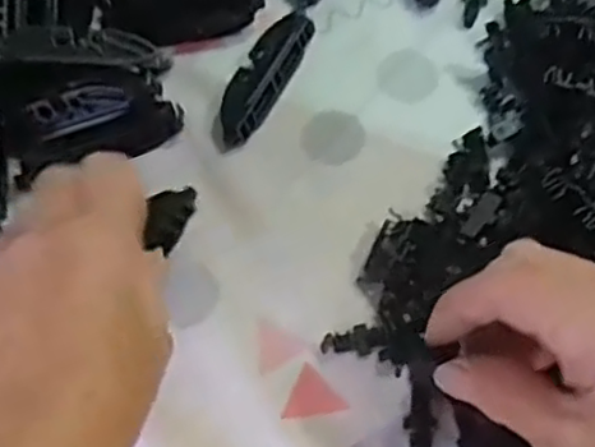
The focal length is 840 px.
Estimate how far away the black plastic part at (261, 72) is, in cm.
42.5
